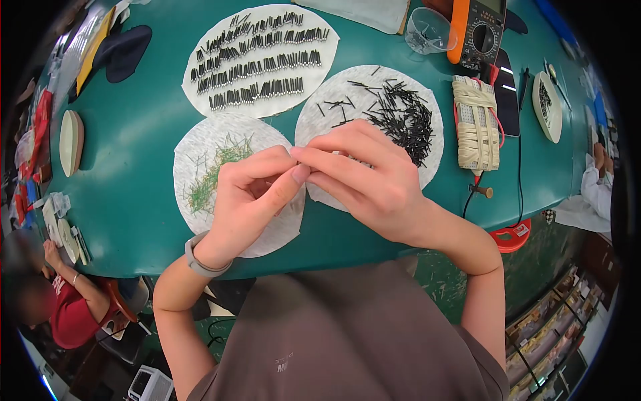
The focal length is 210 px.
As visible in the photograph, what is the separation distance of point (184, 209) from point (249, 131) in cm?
14.5

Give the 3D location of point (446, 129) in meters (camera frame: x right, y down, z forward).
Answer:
(0.180, -0.113, 0.215)

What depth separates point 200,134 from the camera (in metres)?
0.220

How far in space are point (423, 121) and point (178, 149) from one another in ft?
1.048

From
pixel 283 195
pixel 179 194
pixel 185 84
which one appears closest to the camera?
pixel 283 195

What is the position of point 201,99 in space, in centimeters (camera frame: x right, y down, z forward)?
(-13.9, -14.5, 20.1)

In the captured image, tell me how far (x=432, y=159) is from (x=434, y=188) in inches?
1.60

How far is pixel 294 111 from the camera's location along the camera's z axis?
215 millimetres

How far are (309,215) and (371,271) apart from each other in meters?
0.133

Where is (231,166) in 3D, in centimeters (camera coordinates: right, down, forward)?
(-7.0, -4.2, 16.7)

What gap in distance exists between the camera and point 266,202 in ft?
0.553

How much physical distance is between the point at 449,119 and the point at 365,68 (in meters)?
0.130

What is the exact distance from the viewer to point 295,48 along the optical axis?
0.605ft

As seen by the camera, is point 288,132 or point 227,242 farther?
point 288,132

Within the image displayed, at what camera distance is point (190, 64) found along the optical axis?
0.594 ft

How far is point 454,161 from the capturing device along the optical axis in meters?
0.231

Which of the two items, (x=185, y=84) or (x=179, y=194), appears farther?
(x=179, y=194)

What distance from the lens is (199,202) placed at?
250 mm

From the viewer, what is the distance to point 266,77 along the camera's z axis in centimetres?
19.8

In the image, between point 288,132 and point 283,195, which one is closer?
point 283,195

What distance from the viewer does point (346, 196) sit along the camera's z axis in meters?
0.175

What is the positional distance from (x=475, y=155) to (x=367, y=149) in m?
0.187

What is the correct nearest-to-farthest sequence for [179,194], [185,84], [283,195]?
[283,195] → [185,84] → [179,194]
